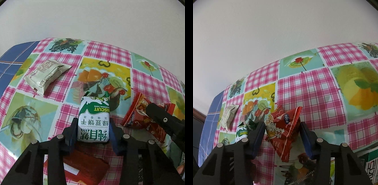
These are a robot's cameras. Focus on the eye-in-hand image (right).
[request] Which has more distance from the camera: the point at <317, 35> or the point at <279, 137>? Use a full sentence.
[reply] Depth comparison of the point at <279, 137> and the point at <317, 35>: the farther is the point at <317, 35>.
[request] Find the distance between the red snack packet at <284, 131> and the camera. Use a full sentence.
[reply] The red snack packet at <284, 131> has a depth from the camera of 10.2 centimeters.
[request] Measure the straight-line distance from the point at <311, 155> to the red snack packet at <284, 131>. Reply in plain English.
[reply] Straight-line distance, the point at <311, 155> to the red snack packet at <284, 131>: 4.9 centimeters.
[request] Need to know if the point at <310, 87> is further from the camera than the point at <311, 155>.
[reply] Yes.
